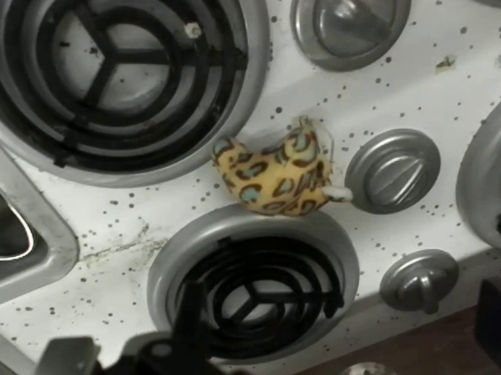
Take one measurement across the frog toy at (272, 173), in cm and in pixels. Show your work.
Real span ~ 4.8 cm
Opposite edges: (227, 187), (328, 158)
Apparent span = sqrt((328 - 227)**2 + (187 - 158)**2) = 105 px
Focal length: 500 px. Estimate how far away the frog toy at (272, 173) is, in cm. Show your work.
Distance from the camera = focal length * real span / apparent span = 500 * 4.8 / 105 = 22.9 cm
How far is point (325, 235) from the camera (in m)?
0.283
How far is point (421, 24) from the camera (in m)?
0.220
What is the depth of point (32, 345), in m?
0.317
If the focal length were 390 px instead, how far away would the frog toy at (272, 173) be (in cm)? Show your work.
Distance from the camera = focal length * real span / apparent span = 390 * 4.8 / 105 = 17.8 cm
